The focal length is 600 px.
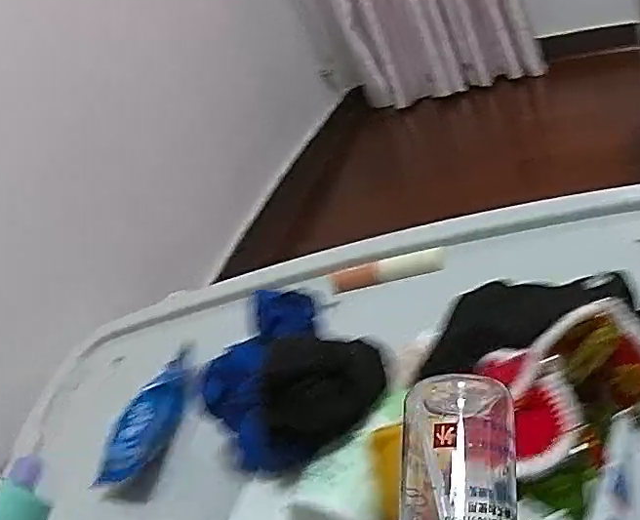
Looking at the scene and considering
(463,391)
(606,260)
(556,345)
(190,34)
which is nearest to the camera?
(463,391)

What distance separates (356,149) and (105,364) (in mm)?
1425

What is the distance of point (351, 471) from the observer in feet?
0.81

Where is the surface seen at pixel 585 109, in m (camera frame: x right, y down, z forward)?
(0.688, -0.439, 1.491)

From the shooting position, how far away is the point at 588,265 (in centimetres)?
34.6

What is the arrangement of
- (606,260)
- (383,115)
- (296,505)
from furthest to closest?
(383,115) → (606,260) → (296,505)

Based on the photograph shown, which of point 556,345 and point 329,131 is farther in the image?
point 329,131

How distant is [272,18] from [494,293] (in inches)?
63.59

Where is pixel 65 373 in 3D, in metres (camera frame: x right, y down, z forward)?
(-0.259, 0.097, 0.559)

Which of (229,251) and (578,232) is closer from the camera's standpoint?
(578,232)

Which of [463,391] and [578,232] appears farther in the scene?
[578,232]

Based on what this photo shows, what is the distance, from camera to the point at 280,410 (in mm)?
244

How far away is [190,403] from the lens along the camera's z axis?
41.8 cm

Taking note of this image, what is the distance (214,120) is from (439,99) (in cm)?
90.2

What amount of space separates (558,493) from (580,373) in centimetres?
4.8

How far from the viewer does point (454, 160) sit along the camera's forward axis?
1.52 m

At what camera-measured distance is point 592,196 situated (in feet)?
1.29

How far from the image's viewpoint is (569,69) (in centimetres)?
180.1

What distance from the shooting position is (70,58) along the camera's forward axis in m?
0.99

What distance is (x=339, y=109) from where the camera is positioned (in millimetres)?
1984

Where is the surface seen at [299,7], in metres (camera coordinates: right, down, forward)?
(-0.107, -0.845, 1.882)

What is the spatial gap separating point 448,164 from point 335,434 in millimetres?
1335

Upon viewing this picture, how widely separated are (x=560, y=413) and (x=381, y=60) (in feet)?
6.05
